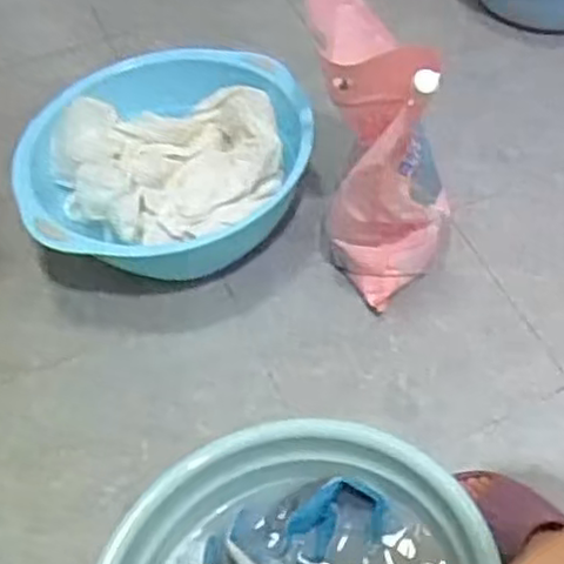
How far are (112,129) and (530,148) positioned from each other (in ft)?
1.891

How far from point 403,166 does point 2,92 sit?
858mm

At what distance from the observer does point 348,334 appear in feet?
3.162

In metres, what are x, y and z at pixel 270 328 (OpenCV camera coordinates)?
(-0.011, 0.057, 0.985)

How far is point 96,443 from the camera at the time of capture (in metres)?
0.922

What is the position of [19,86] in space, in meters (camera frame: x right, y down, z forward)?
(-0.451, -0.341, 1.521)

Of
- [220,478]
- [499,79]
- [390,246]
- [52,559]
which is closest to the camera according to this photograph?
[220,478]

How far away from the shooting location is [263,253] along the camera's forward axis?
1064 millimetres

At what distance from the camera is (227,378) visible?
3.085ft

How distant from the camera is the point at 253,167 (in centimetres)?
103.3

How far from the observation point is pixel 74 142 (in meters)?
1.063

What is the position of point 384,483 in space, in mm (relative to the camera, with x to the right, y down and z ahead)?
(96, 188, 731)

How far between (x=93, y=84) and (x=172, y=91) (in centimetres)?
9.8

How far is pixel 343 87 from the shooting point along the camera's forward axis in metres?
0.837

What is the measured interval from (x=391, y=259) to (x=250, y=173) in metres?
0.213

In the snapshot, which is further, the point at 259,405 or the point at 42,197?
the point at 42,197

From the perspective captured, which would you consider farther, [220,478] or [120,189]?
[120,189]

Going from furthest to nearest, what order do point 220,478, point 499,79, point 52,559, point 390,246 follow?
point 499,79
point 390,246
point 52,559
point 220,478

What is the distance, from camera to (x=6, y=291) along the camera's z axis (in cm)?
106.5

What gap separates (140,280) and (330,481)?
411 mm

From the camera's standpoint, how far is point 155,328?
1.010 metres

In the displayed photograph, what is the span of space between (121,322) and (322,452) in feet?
1.233

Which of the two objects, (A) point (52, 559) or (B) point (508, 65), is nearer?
(A) point (52, 559)
